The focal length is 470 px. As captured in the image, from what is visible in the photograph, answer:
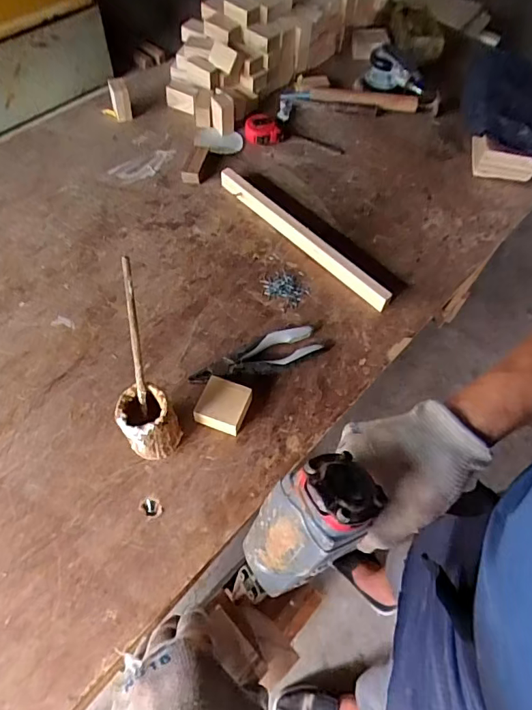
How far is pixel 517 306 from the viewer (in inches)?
59.41

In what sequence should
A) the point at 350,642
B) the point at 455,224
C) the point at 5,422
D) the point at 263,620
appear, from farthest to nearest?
the point at 350,642 → the point at 455,224 → the point at 5,422 → the point at 263,620

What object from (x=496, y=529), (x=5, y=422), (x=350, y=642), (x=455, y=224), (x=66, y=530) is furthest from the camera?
(x=350, y=642)

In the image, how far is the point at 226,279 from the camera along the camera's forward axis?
75.0 cm

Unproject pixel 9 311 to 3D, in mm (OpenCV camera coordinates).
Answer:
(-383, -65, 706)

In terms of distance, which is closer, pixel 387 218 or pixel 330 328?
pixel 330 328

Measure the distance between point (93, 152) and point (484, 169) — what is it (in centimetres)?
70.6

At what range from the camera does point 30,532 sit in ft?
1.824

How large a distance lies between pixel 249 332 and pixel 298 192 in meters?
0.287

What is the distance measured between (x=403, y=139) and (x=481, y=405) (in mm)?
672

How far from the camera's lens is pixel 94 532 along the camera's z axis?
0.559 metres

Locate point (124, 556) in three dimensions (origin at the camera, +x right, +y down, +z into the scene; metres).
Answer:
(-0.163, 0.232, 0.546)

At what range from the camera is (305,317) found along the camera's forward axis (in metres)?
0.725

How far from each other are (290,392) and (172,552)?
0.834 ft

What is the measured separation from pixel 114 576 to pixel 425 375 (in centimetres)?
111.4

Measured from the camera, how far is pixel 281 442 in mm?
622

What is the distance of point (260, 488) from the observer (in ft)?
1.943

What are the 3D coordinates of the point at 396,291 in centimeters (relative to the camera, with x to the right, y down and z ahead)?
(20.1, -9.8, 72.8)

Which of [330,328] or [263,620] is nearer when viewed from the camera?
[263,620]

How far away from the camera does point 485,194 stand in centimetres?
83.5

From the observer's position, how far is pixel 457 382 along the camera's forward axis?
1.429 meters

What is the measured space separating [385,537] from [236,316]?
437mm
